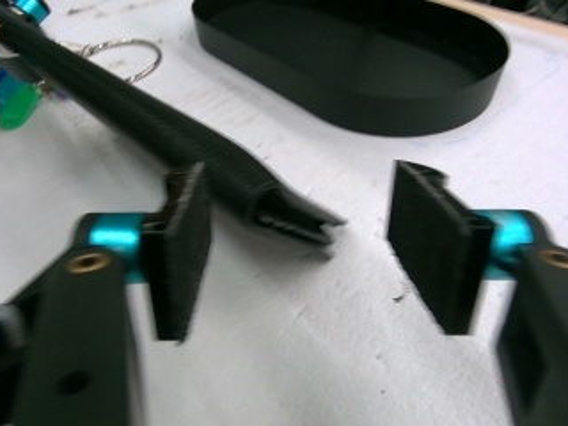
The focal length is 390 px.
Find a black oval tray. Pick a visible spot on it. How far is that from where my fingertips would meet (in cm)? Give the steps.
Where the fingertips would meet: pixel (300, 235), depth: about 11.2 cm
Black oval tray: pixel (387, 66), depth: about 31.5 cm
Ahead = object depth - fingertip depth = 31.5 - 11.2 = 20.3 cm
Right of the fingertips: about 8.8 cm
Down from the fingertips: about -12.6 cm
Distance = sqrt(ahead^2 + right^2 + down^2) = sqrt(20.3^2 + 8.8^2 + (-12.6)^2) = 25.5 cm
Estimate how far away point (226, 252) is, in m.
0.20
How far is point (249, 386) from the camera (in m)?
0.15
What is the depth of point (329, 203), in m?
0.22
